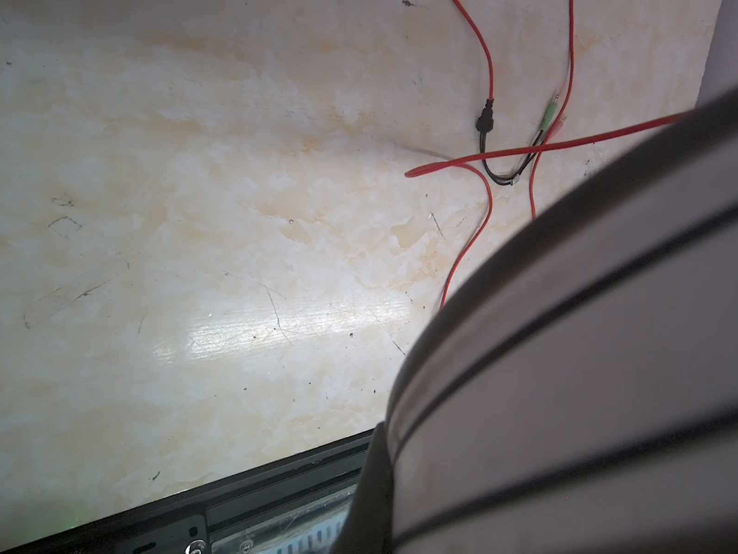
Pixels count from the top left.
Q: what is distance of the spot at pixel (82, 410) to the camera
No need to be exact.
A: 26 cm
Q: Guess how far the spot at pixel (224, 391) is from the lens. No need to be exact.
A: 30 cm
Q: In terms of distance from the camera, does the spot at pixel (130, 175) exceed the spot at pixel (377, 315)?
A: No
